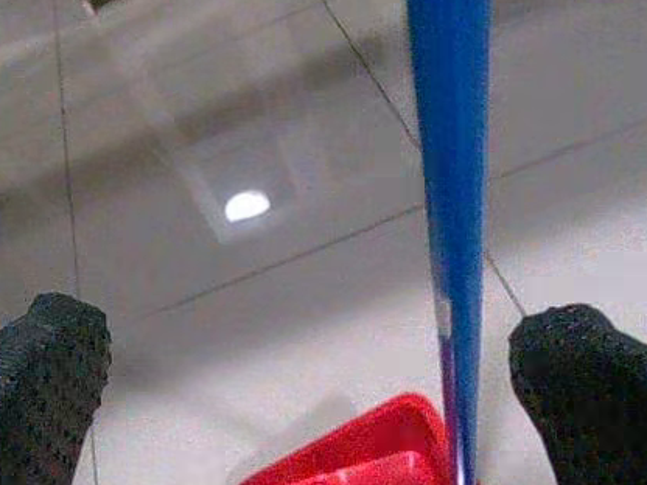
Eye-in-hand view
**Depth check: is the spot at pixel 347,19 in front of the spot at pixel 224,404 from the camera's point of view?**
nope

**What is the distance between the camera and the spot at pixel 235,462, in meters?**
about 0.716 meters

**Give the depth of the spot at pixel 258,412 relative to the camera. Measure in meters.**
about 0.746 meters

